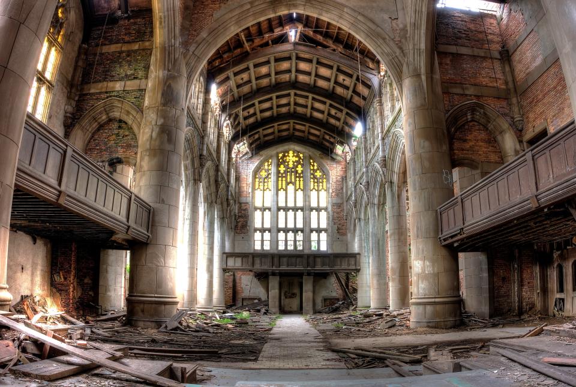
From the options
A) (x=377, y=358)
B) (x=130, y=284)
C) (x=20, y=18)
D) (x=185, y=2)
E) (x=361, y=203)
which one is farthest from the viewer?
(x=361, y=203)

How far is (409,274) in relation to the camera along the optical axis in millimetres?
22109

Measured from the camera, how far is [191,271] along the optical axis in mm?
20031

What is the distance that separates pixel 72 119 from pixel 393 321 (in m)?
12.9

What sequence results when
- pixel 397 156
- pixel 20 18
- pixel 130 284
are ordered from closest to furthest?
pixel 20 18
pixel 130 284
pixel 397 156

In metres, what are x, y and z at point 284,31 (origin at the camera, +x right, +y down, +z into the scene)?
(-0.19, -7.79, 22.03)

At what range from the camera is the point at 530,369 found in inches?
214

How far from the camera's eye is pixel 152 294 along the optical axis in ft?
42.5

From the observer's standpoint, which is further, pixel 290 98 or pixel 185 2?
pixel 290 98

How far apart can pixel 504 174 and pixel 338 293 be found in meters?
22.6

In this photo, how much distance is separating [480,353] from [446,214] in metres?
6.34

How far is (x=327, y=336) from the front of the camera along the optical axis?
1277cm

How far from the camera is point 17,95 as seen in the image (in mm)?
6434

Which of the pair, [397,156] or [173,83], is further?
[397,156]

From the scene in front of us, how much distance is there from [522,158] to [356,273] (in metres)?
22.3

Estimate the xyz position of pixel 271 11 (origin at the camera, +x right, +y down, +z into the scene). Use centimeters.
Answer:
(-62, -687, 1733)

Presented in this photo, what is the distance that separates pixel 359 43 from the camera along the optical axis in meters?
22.0

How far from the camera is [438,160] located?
46.3 ft

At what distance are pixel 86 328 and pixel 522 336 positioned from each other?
9.29 metres

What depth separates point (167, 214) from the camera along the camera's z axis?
13781mm

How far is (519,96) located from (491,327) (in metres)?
8.35

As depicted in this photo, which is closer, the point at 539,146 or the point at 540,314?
the point at 539,146

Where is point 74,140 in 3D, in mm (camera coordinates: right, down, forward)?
(-7287, -1804, 15656)
